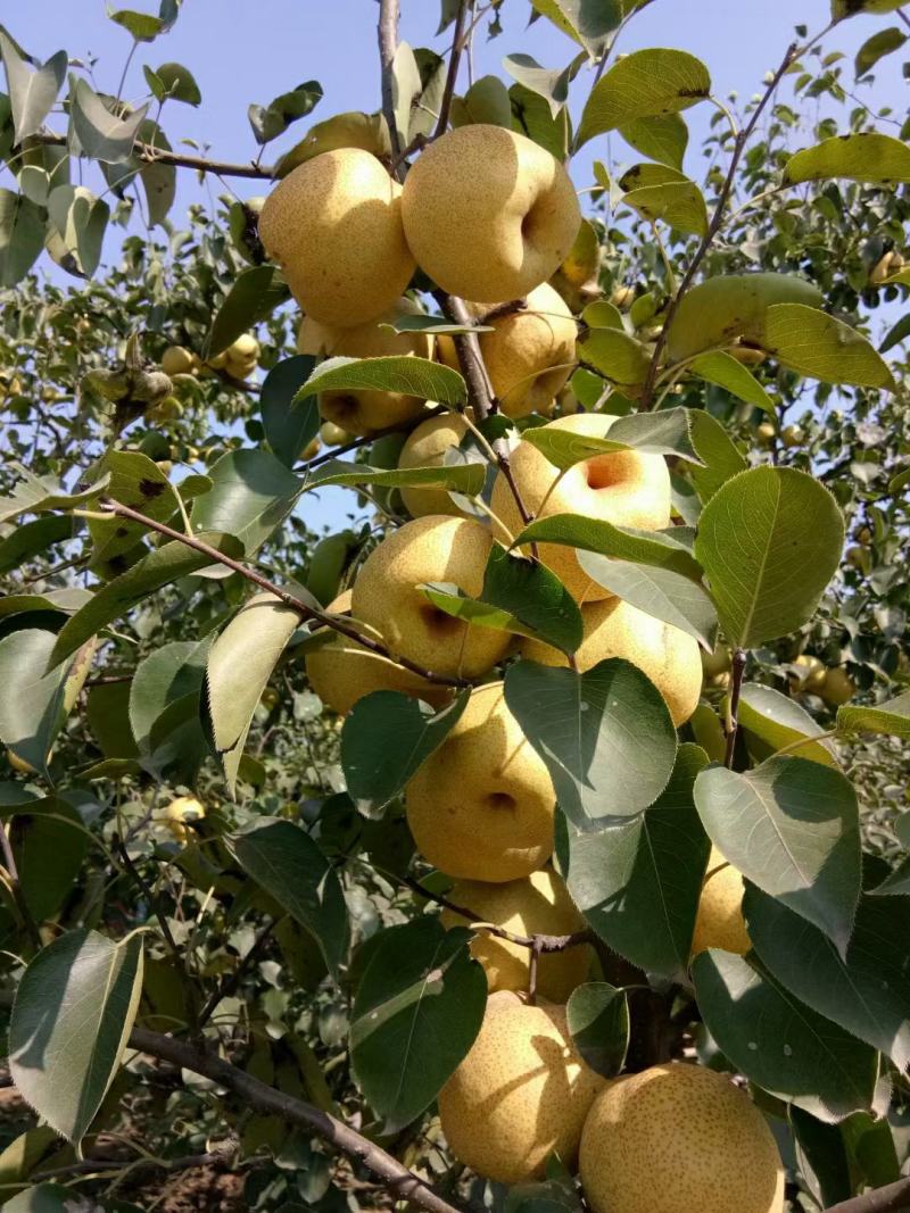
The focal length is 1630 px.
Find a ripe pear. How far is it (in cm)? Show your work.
Location: (484, 796)
Endpoints: (484, 879), (486, 684)
Span in pixels = √((486 − 484)² + (879 − 684)²) = 195 px
Real span ≈ 8.7 cm
Depth = focal length × real span / span in pixels = 1630 × 8.7 / 195 = 72.7 cm
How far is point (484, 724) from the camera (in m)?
0.72
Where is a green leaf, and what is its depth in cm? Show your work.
Location: (644, 873)
Endpoints: (625, 956), (680, 745)
Span in pixels = √((680 − 625)² + (956 − 745)²) = 218 px
Real span ≈ 8.7 cm
Depth = focal length × real span / span in pixels = 1630 × 8.7 / 218 = 65.1 cm
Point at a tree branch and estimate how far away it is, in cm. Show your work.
Location: (278, 592)
Endpoints: (104, 501), (460, 687)
Span in pixels = √((460 − 104)² + (687 − 501)²) = 402 px
Real span ≈ 17.1 cm
Depth = focal length × real span / span in pixels = 1630 × 17.1 / 402 = 69.3 cm
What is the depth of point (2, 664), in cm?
73.4
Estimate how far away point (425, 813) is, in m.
0.75
